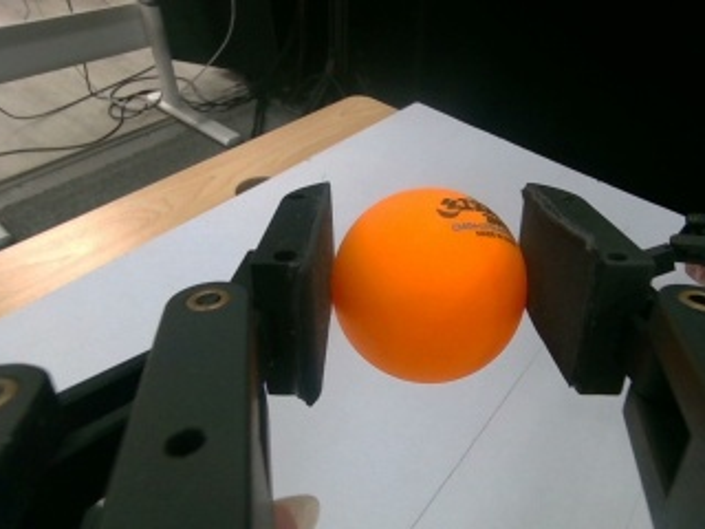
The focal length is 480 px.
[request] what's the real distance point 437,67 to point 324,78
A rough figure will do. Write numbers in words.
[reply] three hundred eighty-five millimetres
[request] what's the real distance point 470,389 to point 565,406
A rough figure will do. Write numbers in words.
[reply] sixty-four millimetres
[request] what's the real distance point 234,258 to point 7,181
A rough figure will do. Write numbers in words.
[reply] one thousand six hundred seventy-seven millimetres
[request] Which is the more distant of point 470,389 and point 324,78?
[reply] point 324,78
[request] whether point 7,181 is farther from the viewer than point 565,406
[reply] yes
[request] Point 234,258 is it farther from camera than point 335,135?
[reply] no
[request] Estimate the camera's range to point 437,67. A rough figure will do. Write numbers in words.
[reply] one thousand four hundred ninety-one millimetres
